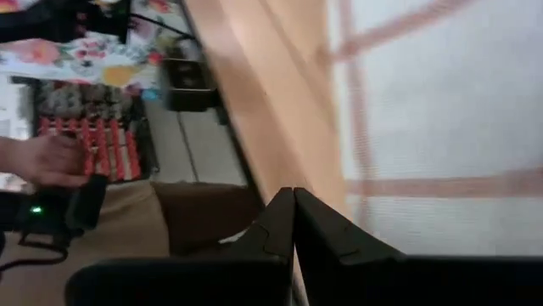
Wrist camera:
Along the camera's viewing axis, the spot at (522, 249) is 94 millimetres out.
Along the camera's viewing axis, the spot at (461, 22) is 105 millimetres out.
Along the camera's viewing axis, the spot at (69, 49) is 2237 millimetres out.
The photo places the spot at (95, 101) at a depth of 3564 millimetres.
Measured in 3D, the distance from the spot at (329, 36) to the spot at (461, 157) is 95 millimetres.
